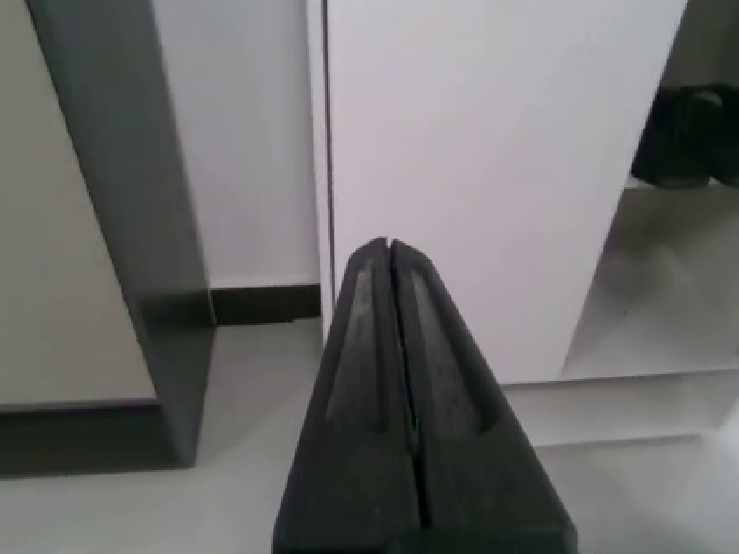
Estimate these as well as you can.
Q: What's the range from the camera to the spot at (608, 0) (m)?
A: 0.415
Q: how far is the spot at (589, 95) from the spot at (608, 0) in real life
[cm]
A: 6.9
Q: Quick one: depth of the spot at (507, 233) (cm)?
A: 53.2
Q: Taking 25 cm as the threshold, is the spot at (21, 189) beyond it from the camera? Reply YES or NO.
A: YES.
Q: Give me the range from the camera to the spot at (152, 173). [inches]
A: 24.6
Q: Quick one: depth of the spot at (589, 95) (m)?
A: 0.457
